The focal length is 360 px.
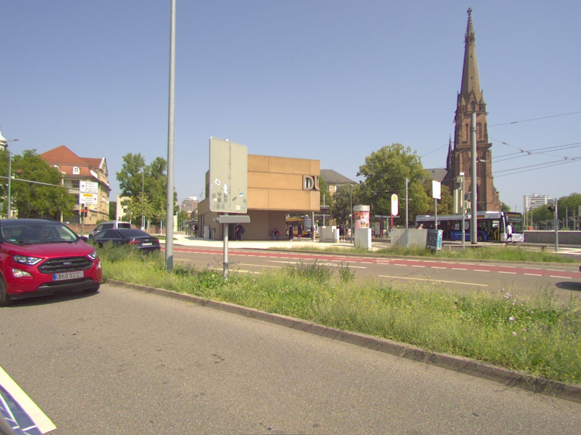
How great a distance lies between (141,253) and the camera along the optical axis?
13442mm

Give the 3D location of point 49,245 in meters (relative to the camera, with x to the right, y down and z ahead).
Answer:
(-4.84, 0.55, 7.23)

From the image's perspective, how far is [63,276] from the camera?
7055 millimetres

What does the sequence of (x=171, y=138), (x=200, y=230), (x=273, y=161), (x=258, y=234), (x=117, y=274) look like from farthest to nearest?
(x=200, y=230), (x=258, y=234), (x=273, y=161), (x=171, y=138), (x=117, y=274)

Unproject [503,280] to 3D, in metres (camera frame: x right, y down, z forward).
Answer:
(5.79, 1.67, 9.95)

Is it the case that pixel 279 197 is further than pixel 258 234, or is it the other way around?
pixel 258 234

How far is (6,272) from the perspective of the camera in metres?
6.60

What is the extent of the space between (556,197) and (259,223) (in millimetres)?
23757

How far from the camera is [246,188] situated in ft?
28.9

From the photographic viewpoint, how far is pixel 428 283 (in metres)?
9.60

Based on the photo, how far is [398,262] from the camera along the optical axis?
14749 millimetres

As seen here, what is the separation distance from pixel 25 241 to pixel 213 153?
16.4 ft

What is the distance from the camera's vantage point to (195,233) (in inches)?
1834

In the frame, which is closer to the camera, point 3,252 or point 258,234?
point 3,252

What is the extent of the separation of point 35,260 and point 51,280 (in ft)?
1.49

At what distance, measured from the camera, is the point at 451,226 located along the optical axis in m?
38.1

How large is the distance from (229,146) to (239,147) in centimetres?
29

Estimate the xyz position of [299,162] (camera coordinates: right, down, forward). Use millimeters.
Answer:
(868, -4974, 33496)

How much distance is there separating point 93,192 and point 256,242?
1936 cm

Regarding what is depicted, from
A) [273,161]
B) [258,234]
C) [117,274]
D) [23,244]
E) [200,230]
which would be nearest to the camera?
[23,244]

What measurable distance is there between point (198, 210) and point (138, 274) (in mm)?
42030

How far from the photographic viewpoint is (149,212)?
4226 cm

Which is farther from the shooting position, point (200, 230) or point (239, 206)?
point (200, 230)
